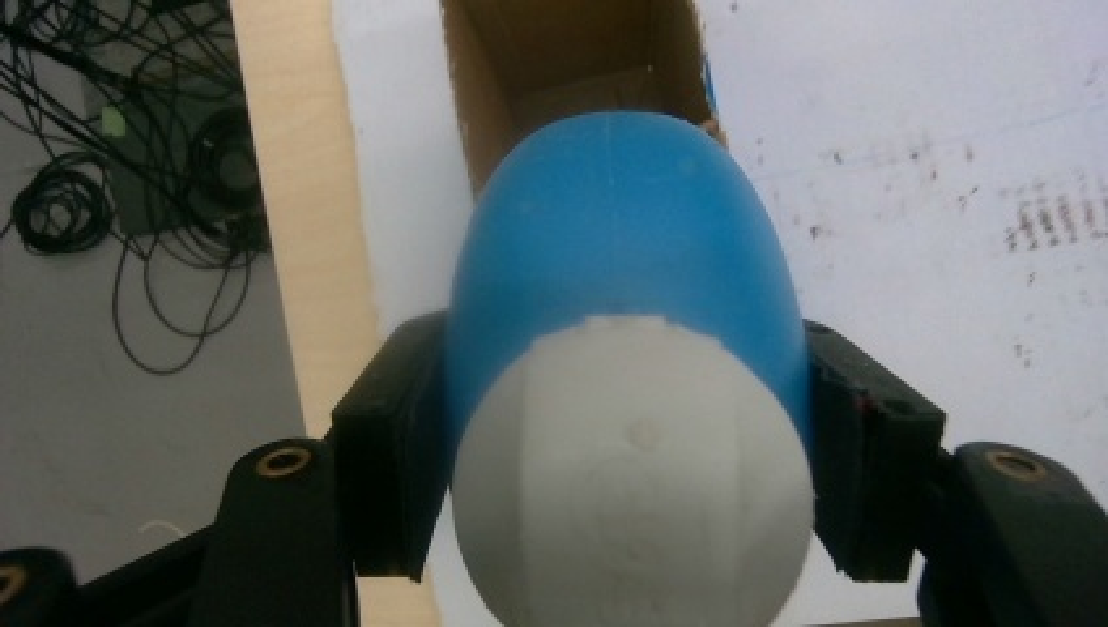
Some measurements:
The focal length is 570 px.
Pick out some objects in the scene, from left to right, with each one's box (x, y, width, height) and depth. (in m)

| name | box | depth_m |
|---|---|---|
| black cable | [10, 152, 102, 104] | 1.205 |
| cardboard box | [442, 0, 277, 193] | 0.333 |

